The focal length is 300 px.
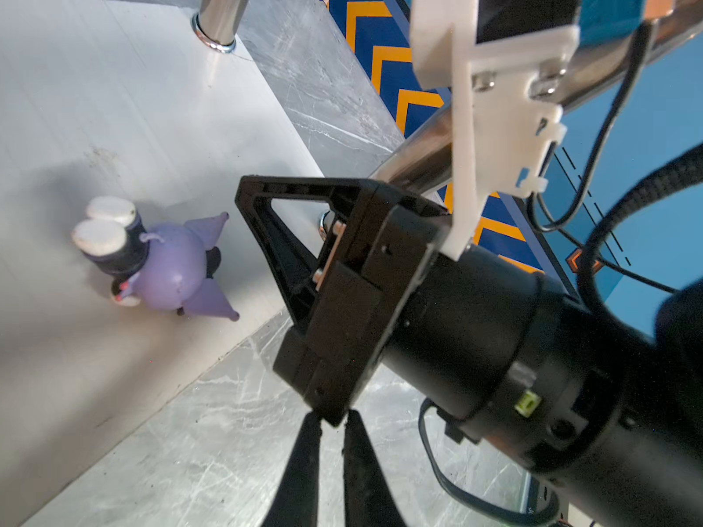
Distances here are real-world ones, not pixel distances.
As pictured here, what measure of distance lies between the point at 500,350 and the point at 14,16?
9.70 inches

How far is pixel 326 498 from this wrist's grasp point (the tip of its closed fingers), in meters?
0.034

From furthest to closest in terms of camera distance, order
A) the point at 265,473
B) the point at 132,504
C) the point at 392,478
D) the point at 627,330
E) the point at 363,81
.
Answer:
the point at 363,81 → the point at 392,478 → the point at 265,473 → the point at 132,504 → the point at 627,330

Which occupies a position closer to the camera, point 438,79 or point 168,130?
point 438,79

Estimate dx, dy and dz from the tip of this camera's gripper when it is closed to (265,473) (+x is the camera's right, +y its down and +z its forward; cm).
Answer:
(-5.3, 8.4, 10.3)

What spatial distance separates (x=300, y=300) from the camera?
0.394 feet

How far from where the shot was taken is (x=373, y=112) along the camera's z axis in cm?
43.7

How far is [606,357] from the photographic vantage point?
0.088m

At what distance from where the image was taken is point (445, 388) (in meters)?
0.097

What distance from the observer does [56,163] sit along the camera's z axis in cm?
12.2

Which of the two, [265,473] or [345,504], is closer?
[345,504]

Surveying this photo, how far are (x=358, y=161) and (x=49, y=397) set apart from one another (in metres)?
0.341

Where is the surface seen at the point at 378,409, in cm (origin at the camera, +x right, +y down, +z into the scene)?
(2.4, 12.5, 27.7)

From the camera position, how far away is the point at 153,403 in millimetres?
120

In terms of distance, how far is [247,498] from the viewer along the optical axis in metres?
0.188

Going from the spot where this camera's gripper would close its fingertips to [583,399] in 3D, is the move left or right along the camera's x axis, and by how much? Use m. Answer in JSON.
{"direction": "right", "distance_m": 0.069}

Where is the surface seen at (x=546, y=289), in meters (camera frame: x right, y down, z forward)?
(0.062, 0.007, 0.099)

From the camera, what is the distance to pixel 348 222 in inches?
3.91

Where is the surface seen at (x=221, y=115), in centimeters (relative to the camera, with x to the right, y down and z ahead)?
(-8.5, -9.0, 18.6)

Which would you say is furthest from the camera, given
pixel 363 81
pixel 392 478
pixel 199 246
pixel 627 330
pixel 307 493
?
pixel 363 81

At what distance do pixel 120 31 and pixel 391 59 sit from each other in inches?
17.85

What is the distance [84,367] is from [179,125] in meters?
0.126

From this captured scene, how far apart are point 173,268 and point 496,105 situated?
125 mm

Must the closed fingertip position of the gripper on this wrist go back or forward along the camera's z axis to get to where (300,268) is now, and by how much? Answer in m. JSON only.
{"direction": "forward", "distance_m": 0.040}

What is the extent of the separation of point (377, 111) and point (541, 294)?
0.413 meters

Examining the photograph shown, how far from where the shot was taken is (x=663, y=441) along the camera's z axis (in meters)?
0.079
